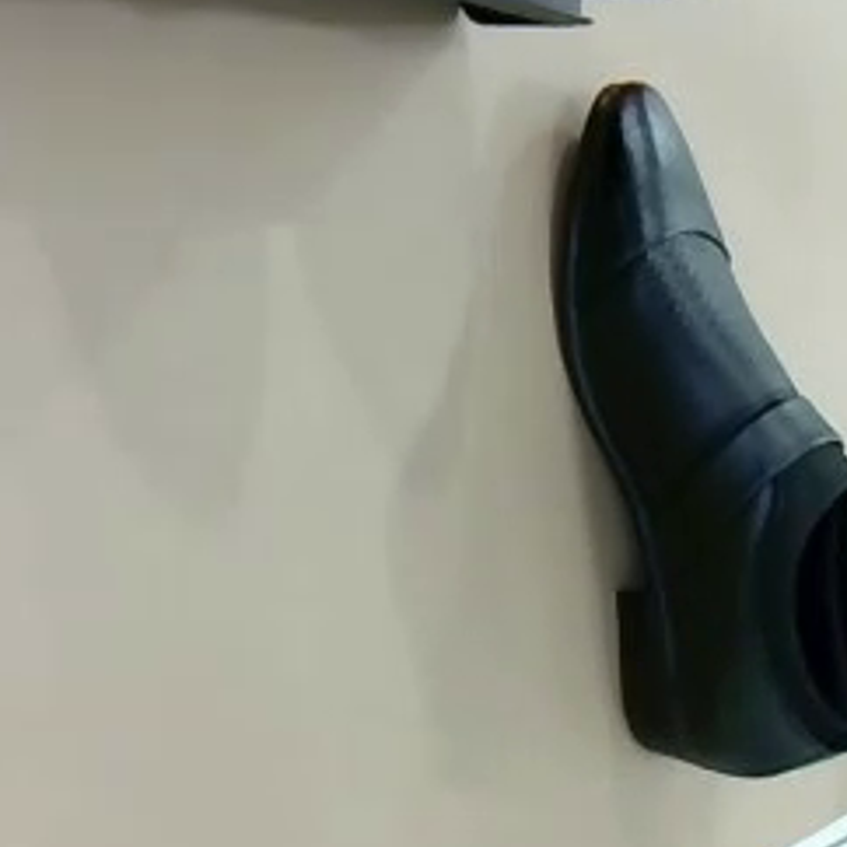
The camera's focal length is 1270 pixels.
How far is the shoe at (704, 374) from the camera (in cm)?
49.4
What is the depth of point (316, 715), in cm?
41.2
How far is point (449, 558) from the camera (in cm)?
44.7
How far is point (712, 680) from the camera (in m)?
0.462
